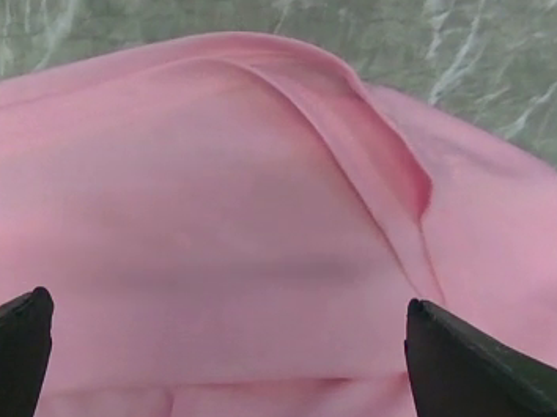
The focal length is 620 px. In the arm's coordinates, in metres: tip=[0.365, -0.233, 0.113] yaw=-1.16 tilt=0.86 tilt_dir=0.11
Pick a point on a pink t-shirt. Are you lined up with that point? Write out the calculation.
Pink t-shirt: at (224, 250)
Spot straight below the gripper: (154, 264)
Error right in the image ≈ 0.028 m
Error up in the image ≈ 0.005 m
Image right, in the arm's axes = (cos(yaw), sin(yaw)) = (cos(-1.16), sin(-1.16)) = (0.399, -0.917)
Image up, in the arm's axes = (-sin(yaw), cos(yaw)) = (0.917, 0.399)
Move = error right × image right + error up × image up = 0.028 × (0.399, -0.917) + 0.005 × (0.917, 0.399) = (0.016, -0.024) m
Target = tip + move = (0.365, -0.233) + (0.016, -0.024) = (0.381, -0.257) m
Length of the move = √(0.016² + (-0.024)²) = 0.029 m
Lined up (within 0.02 m)? 0.029 ≥ 0.02, so no
